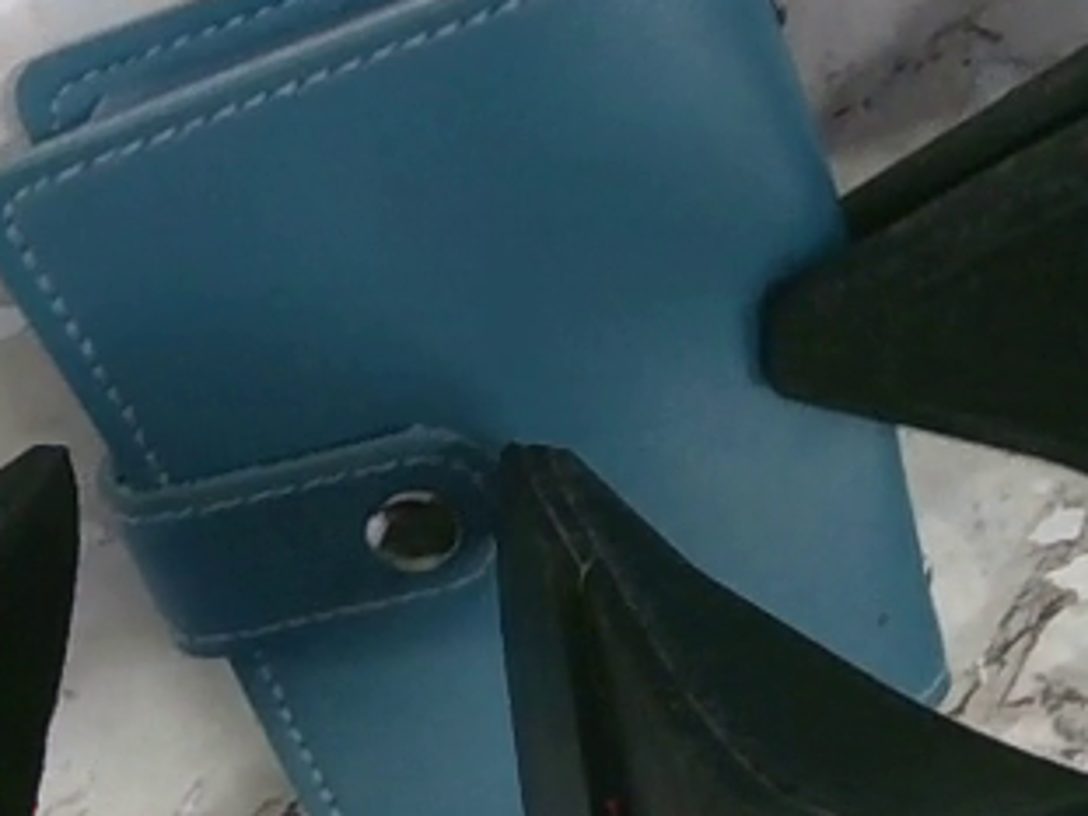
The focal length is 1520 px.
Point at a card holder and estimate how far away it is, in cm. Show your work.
Position in the image: (393, 225)
Edge pixels: (128, 524), (760, 297)
Apparent size = √((760 − 128)² + (524 − 297)²) = 672 px
Actual size ≈ 6.7 cm
Depth = focal length × actual size ÷ apparent size = 1520 × 6.7 ÷ 672 = 15.2 cm
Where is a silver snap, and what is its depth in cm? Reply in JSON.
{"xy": [414, 530], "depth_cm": 15.4}
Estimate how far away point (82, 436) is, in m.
0.172
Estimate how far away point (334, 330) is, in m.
0.148
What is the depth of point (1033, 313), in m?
0.136
